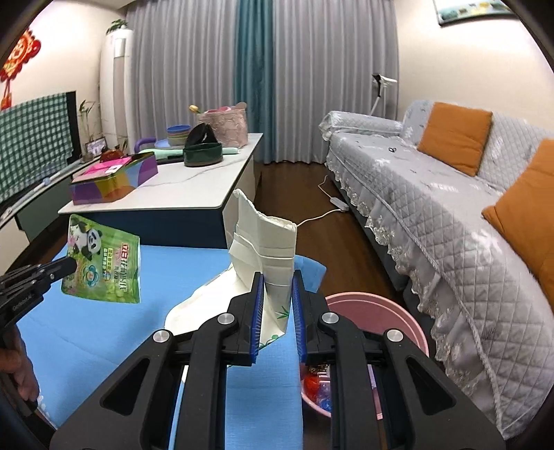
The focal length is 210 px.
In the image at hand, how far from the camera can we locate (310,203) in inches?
53.82

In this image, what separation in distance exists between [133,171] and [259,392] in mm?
593

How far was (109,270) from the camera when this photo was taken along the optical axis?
199 millimetres

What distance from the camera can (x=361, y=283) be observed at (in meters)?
0.758

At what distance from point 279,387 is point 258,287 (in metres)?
0.194

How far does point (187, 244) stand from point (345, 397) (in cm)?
45.4

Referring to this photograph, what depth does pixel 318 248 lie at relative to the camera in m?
0.954

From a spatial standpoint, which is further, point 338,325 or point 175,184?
point 175,184

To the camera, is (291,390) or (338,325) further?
(291,390)

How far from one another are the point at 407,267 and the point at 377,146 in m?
0.760

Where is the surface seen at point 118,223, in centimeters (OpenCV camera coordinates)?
(-38.6, -0.9, 41.5)

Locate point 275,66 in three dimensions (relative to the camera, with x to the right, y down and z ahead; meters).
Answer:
(-0.017, -1.565, 1.641)

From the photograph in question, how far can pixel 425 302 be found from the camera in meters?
0.440

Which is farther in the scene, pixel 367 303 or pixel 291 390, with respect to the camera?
pixel 367 303

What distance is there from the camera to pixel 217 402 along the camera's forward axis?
3.9 centimetres

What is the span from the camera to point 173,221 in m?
0.410

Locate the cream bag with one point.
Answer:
[267,252]

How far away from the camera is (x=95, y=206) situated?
1.353ft
